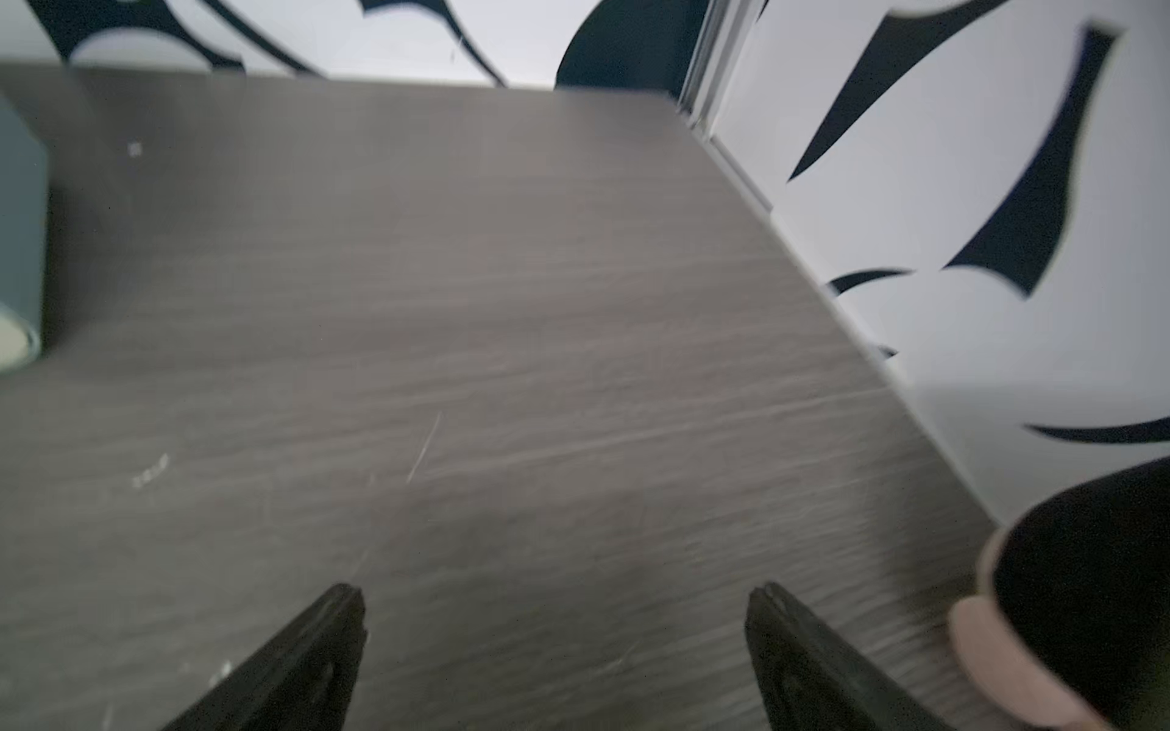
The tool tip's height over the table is 5 centimetres.
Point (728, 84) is 2 centimetres above the table.
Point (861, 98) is 6 centimetres above the table.
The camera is 16 centimetres above the table.
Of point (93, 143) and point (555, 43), point (555, 43) is higher.
